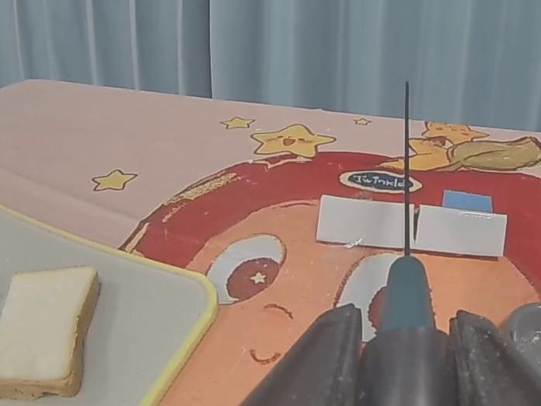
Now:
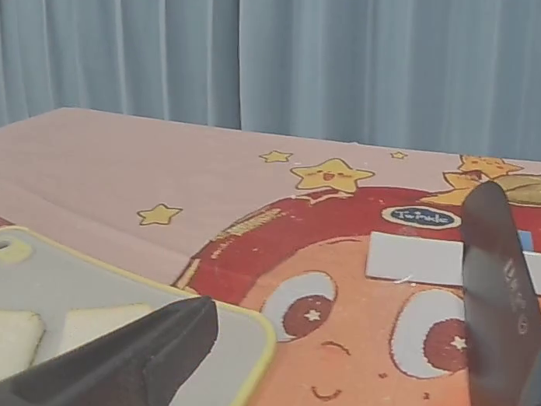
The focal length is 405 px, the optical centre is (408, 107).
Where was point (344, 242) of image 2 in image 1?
[298, 205]
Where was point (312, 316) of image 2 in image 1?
[258, 279]
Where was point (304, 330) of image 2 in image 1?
[248, 293]
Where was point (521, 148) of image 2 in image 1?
[494, 118]
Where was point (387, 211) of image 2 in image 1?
[344, 176]
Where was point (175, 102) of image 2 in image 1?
[145, 73]
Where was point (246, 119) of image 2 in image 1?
[216, 89]
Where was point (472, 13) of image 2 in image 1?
out of view
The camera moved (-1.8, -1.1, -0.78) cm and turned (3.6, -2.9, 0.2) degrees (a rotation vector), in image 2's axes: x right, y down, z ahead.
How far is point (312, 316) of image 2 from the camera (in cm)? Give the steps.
Match in image 1: (258, 279)
Lens distortion: too large to triangulate
Depth by eye ≈ 21.1 cm
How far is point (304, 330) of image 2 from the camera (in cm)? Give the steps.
Match in image 1: (248, 293)
Lens distortion: too large to triangulate
Depth by eye ≈ 20.1 cm
